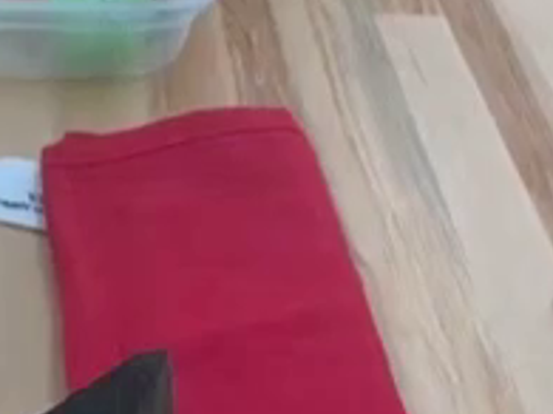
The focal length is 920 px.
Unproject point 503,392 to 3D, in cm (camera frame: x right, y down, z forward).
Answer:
(8.8, 7.2, 35.4)

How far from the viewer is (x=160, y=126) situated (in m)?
0.410

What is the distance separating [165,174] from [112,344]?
0.090m

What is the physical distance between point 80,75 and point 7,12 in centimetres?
5.7

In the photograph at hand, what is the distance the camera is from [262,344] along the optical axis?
34.2cm

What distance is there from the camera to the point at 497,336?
37.3cm

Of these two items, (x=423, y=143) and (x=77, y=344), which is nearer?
(x=77, y=344)

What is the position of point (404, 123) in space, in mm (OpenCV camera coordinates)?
(64, -42, 460)

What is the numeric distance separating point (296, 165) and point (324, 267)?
5.5cm

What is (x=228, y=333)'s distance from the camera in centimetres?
34.4

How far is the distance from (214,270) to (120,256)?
0.120 ft

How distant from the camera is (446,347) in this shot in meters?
0.366

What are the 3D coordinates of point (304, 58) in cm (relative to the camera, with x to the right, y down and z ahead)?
(1.5, -7.8, 48.5)

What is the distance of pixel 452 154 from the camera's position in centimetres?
44.8

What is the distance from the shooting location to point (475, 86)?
490mm

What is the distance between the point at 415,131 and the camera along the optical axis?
45.6cm

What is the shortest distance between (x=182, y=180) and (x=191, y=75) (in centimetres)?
8.8

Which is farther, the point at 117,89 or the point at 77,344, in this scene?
the point at 117,89

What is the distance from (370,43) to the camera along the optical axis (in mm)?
502

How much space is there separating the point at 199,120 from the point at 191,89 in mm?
43
